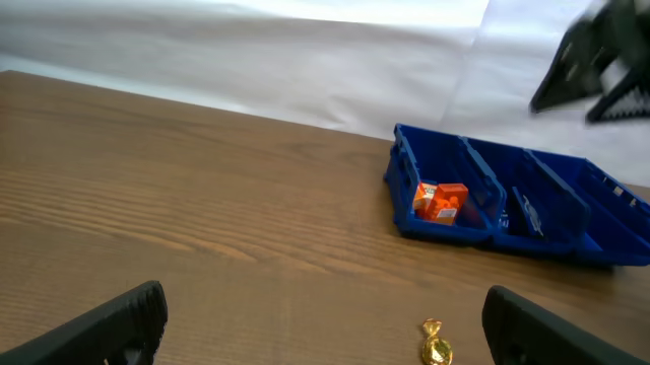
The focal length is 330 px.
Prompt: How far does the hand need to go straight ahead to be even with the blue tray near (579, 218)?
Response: 25.7 cm

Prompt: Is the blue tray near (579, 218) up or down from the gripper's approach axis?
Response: Down

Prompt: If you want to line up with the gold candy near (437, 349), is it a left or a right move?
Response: Right

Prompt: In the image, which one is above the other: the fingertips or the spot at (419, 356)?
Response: The fingertips

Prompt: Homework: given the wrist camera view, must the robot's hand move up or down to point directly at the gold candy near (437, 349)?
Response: Down

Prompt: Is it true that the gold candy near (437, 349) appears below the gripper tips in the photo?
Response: Yes

